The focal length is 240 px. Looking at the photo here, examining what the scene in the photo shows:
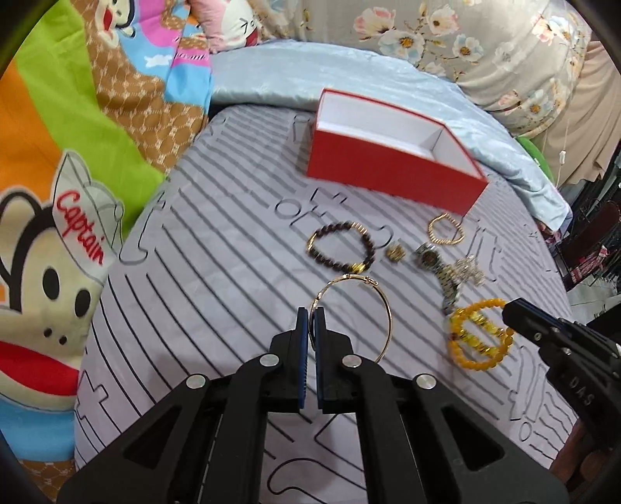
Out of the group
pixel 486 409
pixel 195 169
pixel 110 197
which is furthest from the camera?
pixel 195 169

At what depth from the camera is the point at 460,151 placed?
0.296 metres

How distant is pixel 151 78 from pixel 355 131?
375mm

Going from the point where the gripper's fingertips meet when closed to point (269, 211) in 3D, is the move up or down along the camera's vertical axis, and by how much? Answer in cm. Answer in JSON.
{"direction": "up", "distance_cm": 7.5}

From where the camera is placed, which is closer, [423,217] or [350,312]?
[350,312]

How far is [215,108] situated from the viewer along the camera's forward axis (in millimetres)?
371

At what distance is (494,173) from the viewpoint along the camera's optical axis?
16.78 inches

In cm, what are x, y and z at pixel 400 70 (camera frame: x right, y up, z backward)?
(39.4, 79.9, -77.1)

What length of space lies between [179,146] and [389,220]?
342 mm

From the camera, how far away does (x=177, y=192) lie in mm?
226

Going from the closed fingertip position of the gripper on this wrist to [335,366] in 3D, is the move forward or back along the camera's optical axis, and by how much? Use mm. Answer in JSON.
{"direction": "back", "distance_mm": 52}

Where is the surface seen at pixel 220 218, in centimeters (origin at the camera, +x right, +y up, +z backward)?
(-8.6, 3.2, -21.6)

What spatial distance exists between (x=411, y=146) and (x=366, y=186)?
196 mm

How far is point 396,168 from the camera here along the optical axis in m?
0.243

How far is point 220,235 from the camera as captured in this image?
0.673ft

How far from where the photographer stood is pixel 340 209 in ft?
0.819

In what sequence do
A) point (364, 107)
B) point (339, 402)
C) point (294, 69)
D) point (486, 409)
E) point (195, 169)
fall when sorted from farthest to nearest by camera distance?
point (294, 69)
point (364, 107)
point (195, 169)
point (486, 409)
point (339, 402)

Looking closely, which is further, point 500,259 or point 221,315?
point 500,259

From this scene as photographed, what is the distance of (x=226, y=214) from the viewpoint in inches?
8.67

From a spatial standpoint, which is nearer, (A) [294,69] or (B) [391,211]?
(B) [391,211]

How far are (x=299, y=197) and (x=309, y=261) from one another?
0.257 ft

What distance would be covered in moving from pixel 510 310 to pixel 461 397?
0.292 feet

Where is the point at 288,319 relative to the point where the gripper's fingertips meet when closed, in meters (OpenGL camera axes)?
(-0.017, -0.017, -0.045)

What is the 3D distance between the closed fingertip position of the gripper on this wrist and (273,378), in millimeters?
60

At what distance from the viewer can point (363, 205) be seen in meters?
0.259

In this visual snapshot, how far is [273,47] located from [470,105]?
934 millimetres

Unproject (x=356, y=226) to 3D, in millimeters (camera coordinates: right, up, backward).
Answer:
(46, 25, -236)
